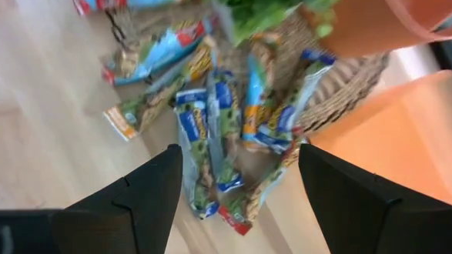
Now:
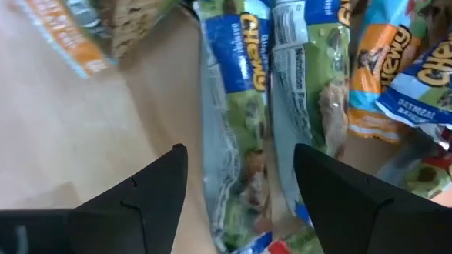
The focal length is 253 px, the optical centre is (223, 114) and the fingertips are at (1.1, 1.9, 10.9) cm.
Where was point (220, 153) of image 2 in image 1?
[190, 168]
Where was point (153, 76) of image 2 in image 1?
[155, 135]
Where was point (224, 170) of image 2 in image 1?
[192, 175]
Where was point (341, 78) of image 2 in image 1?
[234, 130]
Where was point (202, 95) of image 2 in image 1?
[180, 143]
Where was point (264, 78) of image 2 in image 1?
[204, 133]
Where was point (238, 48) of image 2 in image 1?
[193, 123]
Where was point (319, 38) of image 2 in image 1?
[224, 114]
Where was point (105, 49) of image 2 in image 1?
[137, 129]
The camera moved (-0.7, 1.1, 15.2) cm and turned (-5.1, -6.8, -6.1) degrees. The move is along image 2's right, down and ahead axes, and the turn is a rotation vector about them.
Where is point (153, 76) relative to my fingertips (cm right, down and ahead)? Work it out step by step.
Same point in image 1: (155, 135)
Lens distortion: small
Without the rotation = (155, 135) rotated by (5.1, 6.8, 6.1) degrees = (186, 107)
Shift in x = 186 − 153 = 33 px
Pixels from centre = 186 − 223 = -37 px
Depth = (focal length × move right − pixels from centre × move ahead) ÷ shift = (253 × (-0.7) − (-37) × 15.2) ÷ 33 = (-177.1 − (-562.4)) ÷ 33 = 385.3 ÷ 33 = 11.7 cm
Right of the camera = (x − centre x) × depth ÷ focal length = (153 − 223) × 11.7 ÷ 253 = -3.2 cm
Down from the camera = (y − centre y) × depth ÷ focal length = (76 − 114) × 11.7 ÷ 253 = -1.8 cm
From the fingertips = (right, down, depth) − fingertips = (-3.2, -1.8, 11.7) − (1.1, 1.9, 10.9) = (-4.3, -3.7, 0.8) cm
Between the fingers? no
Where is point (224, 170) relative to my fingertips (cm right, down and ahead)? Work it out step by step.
Same point in image 1: (192, 175)
Lens distortion: small
Without the rotation = (192, 175) rotated by (5.1, 6.8, 6.1) degrees = (217, 149)
Shift in y = 149 − 170 = -21 px
Pixels from centre = 149 − 114 = 35 px
Depth = (focal length × move down − pixels from centre × move ahead) ÷ shift = (253 × 1.1 − 35 × 15.2) ÷ (-21) = (278.3 − 532) ÷ (-21) = -253.7 ÷ (-21) = 12.1 cm
Right of the camera = (x − centre x) × depth ÷ focal length = (224 − 223) × 12.1 ÷ 253 = 0.0 cm
Down from the camera = (y − centre y) × depth ÷ focal length = (170 − 114) × 12.1 ÷ 253 = 2.7 cm
From the fingertips = (right, down, depth) − fingertips = (0.0, 2.7, 12.1) − (1.1, 1.9, 10.9) = (-1.1, 0.8, 1.2) cm
Between the fingers? maybe
